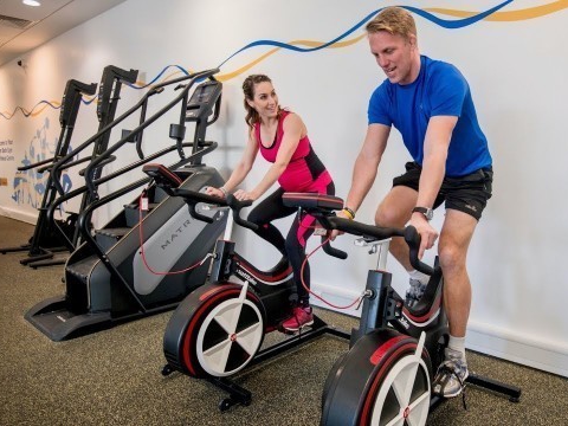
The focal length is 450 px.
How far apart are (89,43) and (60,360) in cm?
489

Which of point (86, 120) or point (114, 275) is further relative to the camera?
point (86, 120)

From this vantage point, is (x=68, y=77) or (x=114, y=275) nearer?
(x=114, y=275)

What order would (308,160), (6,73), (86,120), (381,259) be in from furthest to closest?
(6,73), (86,120), (308,160), (381,259)

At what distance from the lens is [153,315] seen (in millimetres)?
3423

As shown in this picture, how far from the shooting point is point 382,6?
9.78 feet

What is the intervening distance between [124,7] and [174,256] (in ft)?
11.4

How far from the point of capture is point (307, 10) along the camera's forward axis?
3485mm

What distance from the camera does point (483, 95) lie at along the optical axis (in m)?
2.51

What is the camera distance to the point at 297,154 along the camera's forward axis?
2736mm

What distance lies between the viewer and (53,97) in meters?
7.38

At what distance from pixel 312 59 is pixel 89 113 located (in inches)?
167

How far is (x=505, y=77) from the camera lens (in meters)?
2.41

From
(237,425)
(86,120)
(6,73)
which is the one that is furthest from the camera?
(6,73)

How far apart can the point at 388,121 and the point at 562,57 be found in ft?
3.31

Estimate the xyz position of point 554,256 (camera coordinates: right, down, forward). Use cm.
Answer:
(143, 23, 230)

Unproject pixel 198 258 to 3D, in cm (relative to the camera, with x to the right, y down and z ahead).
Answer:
(-69, 37, 374)

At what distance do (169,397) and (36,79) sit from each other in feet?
24.5

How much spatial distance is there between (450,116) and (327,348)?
160 centimetres

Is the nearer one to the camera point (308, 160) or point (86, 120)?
point (308, 160)

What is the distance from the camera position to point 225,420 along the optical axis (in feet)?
6.47

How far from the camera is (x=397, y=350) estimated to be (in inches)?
54.9

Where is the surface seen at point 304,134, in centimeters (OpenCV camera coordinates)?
(13, -48, 274)
